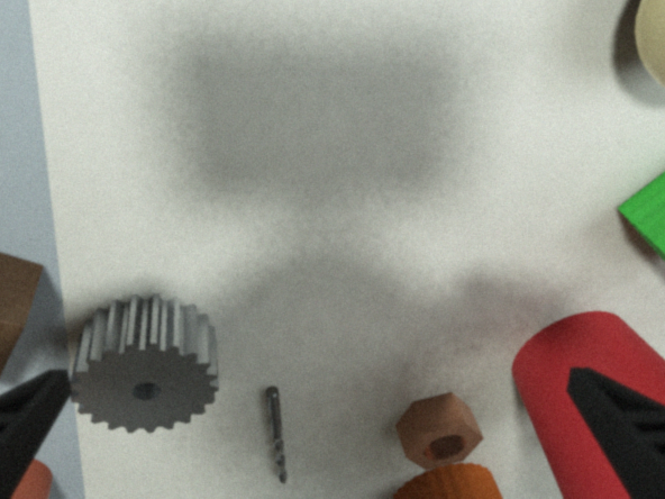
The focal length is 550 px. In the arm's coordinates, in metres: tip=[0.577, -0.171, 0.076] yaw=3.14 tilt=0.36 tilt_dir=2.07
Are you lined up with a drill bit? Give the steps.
Drill bit: pixel (276, 429)
Where the gripper would land: (267, 156)
Gap right in the picture: about -0.005 m
Gap up in the picture: about -0.132 m
Picture right, in the arm's axes = (cos(yaw), sin(yaw)) = (cos(3.14), sin(3.14)) = (-1.000, 0.002)
Picture up, in the arm's axes = (-sin(yaw), cos(yaw)) = (-0.002, -1.000)
Move = gap right * picture right + gap up * picture up = -0.005 * (-1.000, 0.002) + (-0.132) * (-0.002, -1.000) = (0.005, 0.132) m
New position = tip + move = (0.577, -0.171) + (0.005, 0.132) = (0.582, -0.039) m
Distance to move = sqrt(0.005^2 + 0.132^2) = 0.132 m
Lined up (within 0.02 m)? 0.132 >= 0.02, so no
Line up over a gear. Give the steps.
Gear: pixel (145, 355)
Where the gripper would land: (267, 156)
Gap right in the picture: about -0.044 m
Gap up in the picture: about -0.054 m
Picture right, in the arm's axes = (cos(yaw), sin(yaw)) = (cos(3.14), sin(3.14)) = (-1.000, 0.002)
Picture up, in the arm's axes = (-sin(yaw), cos(yaw)) = (-0.002, -1.000)
Move = gap right * picture right + gap up * picture up = -0.044 * (-1.000, 0.002) + (-0.054) * (-0.002, -1.000) = (0.044, 0.054) m
New position = tip + move = (0.577, -0.171) + (0.044, 0.054) = (0.621, -0.117) m
Distance to move = sqrt(0.044^2 + 0.054^2) = 0.070 m
Lined up already (within 0.02 m)? 0.070 >= 0.02, so no
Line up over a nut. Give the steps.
Nut: pixel (434, 425)
Where the gripper would land: (267, 156)
Gap right in the picture: about 0.063 m
Gap up in the picture: about -0.135 m
Picture right, in the arm's axes = (cos(yaw), sin(yaw)) = (cos(3.14), sin(3.14)) = (-1.000, 0.002)
Picture up, in the arm's axes = (-sin(yaw), cos(yaw)) = (-0.002, -1.000)
Move = gap right * picture right + gap up * picture up = 0.063 * (-1.000, 0.002) + (-0.135) * (-0.002, -1.000) = (-0.063, 0.135) m
New position = tip + move = (0.577, -0.171) + (-0.063, 0.135) = (0.514, -0.036) m
Distance to move = sqrt((-0.063)^2 + 0.135^2) = 0.149 m
Lined up already (within 0.02 m)? 0.149 >= 0.02, so no
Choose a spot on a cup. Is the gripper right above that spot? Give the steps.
Cup: pixel (557, 413)
Where the gripper would land: (267, 156)
Gap right in the picture: about 0.102 m
Gap up in the picture: about -0.106 m
Picture right, in the arm's axes = (cos(yaw), sin(yaw)) = (cos(3.14), sin(3.14)) = (-1.000, 0.002)
Picture up, in the arm's axes = (-sin(yaw), cos(yaw)) = (-0.002, -1.000)
Move = gap right * picture right + gap up * picture up = 0.102 * (-1.000, 0.002) + (-0.106) * (-0.002, -1.000) = (-0.102, 0.106) m
New position = tip + move = (0.577, -0.171) + (-0.102, 0.106) = (0.475, -0.065) m
Distance to move = sqrt((-0.102)^2 + 0.106^2) = 0.147 m
Lined up (within 0.02 m)? 0.147 >= 0.02, so no
